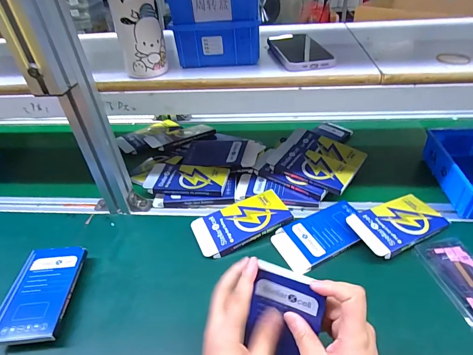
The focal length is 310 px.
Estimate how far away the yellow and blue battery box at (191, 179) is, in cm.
60.7
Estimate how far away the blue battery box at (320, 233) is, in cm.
49.6
